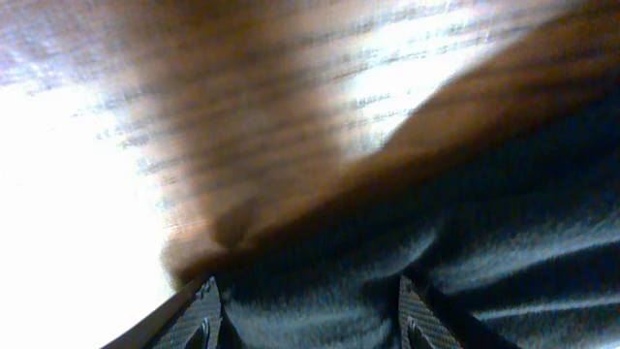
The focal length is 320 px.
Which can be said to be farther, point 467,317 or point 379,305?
point 379,305

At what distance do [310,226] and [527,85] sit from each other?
0.213ft

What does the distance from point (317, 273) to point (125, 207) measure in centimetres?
5.2

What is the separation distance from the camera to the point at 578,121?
83 mm

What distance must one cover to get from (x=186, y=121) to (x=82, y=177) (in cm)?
2.6

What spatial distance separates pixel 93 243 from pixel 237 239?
3.7cm

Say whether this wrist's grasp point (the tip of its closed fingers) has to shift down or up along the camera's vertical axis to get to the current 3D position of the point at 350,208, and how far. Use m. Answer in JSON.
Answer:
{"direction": "up", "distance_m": 0.024}

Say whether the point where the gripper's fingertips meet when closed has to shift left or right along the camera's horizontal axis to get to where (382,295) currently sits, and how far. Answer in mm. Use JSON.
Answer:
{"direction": "right", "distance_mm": 22}

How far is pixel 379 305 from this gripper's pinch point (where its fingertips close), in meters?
0.02

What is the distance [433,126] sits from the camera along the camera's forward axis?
0.253ft

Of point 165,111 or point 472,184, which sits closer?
point 165,111

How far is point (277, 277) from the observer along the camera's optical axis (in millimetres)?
91

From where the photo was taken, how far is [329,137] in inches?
2.89

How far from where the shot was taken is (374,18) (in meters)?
0.05

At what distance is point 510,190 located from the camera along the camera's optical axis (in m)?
0.09

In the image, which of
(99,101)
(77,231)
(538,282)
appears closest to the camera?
(99,101)

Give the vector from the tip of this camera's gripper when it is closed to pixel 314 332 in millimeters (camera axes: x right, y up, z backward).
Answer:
(2, -15, -3)

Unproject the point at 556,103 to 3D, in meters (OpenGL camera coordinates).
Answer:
(0.063, 0.019, -0.081)

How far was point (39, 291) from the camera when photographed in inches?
3.54

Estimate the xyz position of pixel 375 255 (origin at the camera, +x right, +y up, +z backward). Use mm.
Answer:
(17, -22, -87)

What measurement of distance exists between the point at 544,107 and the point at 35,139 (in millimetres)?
113

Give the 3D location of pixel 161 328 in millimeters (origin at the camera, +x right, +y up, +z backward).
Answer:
(-30, -30, -61)

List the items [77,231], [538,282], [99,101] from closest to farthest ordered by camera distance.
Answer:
1. [99,101]
2. [77,231]
3. [538,282]

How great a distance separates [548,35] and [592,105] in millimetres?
33

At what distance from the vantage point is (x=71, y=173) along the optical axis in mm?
63

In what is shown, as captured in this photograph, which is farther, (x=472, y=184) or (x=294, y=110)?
(x=472, y=184)

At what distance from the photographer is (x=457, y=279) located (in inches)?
3.58
